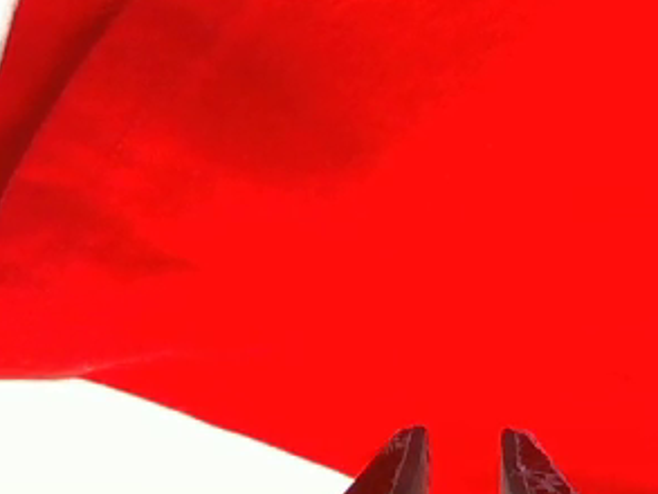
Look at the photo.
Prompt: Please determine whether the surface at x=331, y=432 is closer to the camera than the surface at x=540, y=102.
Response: no

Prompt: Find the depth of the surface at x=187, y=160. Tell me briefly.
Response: Around 7.4 inches.

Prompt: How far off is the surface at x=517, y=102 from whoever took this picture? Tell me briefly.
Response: The depth is 7.7 inches.

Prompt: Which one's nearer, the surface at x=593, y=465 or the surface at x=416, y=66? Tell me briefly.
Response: The surface at x=416, y=66, by the look of it.

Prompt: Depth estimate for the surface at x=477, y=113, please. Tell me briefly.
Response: Looks like 7.7 inches.

